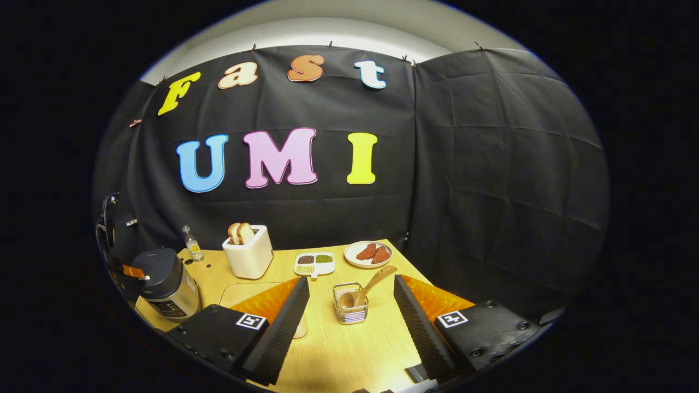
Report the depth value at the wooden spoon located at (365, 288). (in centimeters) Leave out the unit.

34.7

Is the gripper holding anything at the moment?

No, its jaws are open and nothing is held between them.

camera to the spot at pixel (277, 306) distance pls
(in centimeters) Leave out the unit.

8.6

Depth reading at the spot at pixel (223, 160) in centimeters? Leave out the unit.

65.8

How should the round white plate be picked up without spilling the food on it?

Grip it firmly by the rim and keep it level so the food doesn't slide off.

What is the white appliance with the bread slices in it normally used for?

It's a toaster, used for browning slices of bread.

